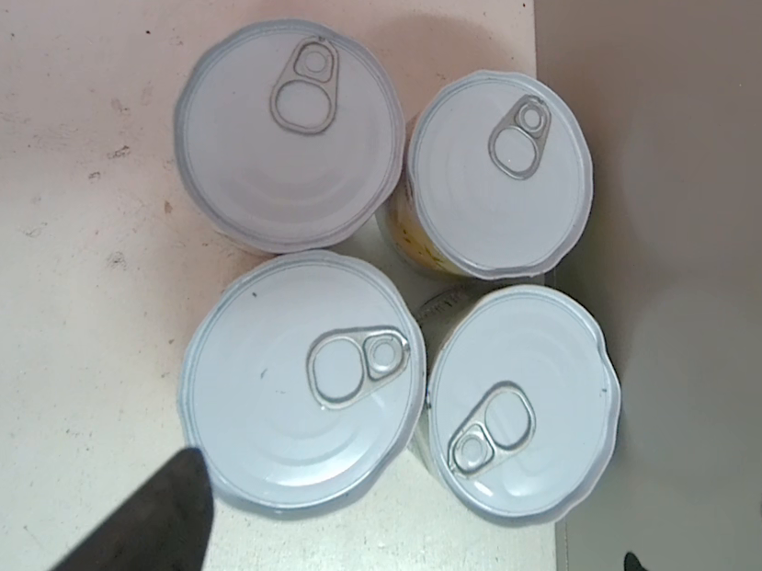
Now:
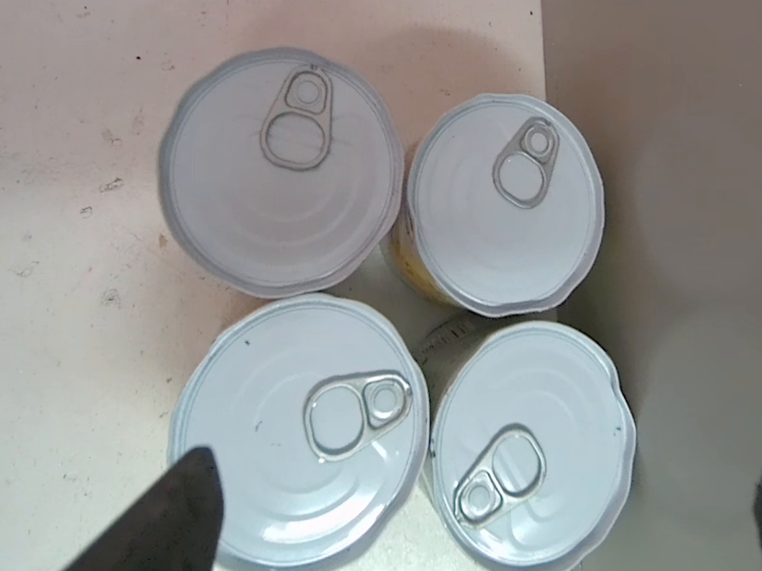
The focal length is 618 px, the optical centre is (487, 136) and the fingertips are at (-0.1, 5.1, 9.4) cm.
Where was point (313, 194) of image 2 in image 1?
[319, 157]
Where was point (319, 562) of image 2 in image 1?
[321, 504]
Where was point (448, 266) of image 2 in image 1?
[445, 230]
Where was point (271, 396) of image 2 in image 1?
[276, 346]
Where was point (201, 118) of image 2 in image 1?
[214, 81]
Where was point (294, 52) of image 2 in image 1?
[303, 24]
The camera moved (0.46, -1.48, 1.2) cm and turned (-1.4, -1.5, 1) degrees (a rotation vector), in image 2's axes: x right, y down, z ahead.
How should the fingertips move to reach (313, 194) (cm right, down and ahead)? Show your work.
Match in image 1: (319, 157)
Lens distortion: small
Without the rotation = (319, 157) rotated by (1.4, 1.5, -1) degrees = (337, 145)
Parallax in y = 145 - 194 = -49 px
Pixels from centre = 145 - 136 = 9 px
Depth = (focal length * move down - pixels from centre * move ahead) / parallax = (618 * (-1.48) - 9 * 1.2) / (-49) = (-914.64 - 10.8) / (-49) = -925.44 / (-49) = 18.9 cm
Right of the camera = (x - centre x) * depth / focal length = (313 - 487) * 18.9 / 618 = -5.3 cm
Down from the camera = (y - centre y) * depth / focal length = (194 - 136) * 18.9 / 618 = 1.8 cm
From the fingertips = (right, down, depth) - fingertips = (-5.3, 1.8, 18.9) - (-0.1, 5.1, 9.4) = (-5.2, -3.3, 9.5) cm
Between the fingers? no
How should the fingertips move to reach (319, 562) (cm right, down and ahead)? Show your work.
Match in image 1: (321, 504)
Lens distortion: small
Without the rotation = (321, 504) rotated by (1.4, 1.5, -1) degrees = (347, 484)
Parallax in y = 484 - 562 = -78 px
Pixels from centre = 484 - 136 = 348 px
Depth = (focal length * move down - pixels from centre * move ahead) / parallax = (618 * (-1.48) - 348 * 1.2) / (-78) = (-914.64 - 417.6) / (-78) = -1332.24 / (-78) = 17.1 cm
Right of the camera ≈ -4.7 cm
Down from the camera ≈ 11.0 cm
From the fingertips = (right, down, depth) - fingertips = (-4.7, 11.0, 17.1) - (-0.1, 5.1, 9.4) = (-4.6, 5.9, 7.7) cm
Between the fingers? no
